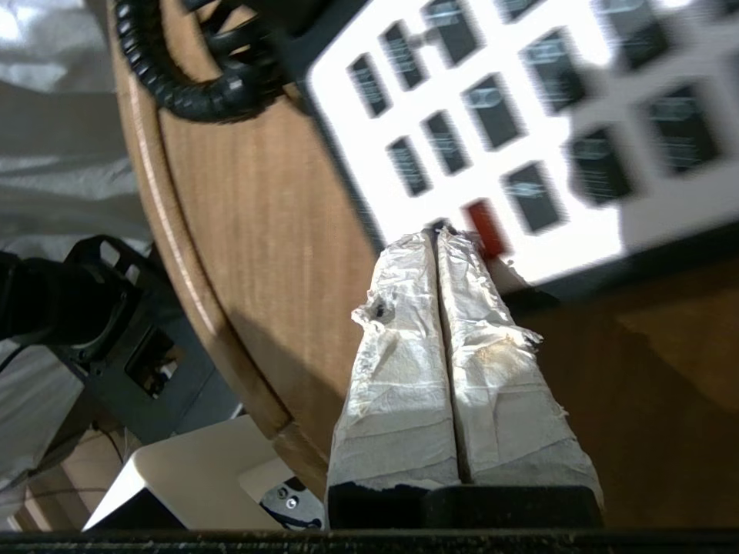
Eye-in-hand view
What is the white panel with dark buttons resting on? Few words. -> A wooden table
Give me the depth of the point at [112, 204]. Measure in mm. A rough figure will do. -> 597 mm
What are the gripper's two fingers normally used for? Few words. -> Grasping objects
What distance is the point at [81, 470] from the camera at in mm? A rough figure will do. -> 1318 mm
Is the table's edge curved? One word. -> Yes
I'd like the distance from the camera to the red key located at [485, 228]. Measure in mm. A rough figure will do. -> 115 mm
Say the depth of the point at [319, 289]. Measure in mm. A rough figure will do. -> 184 mm
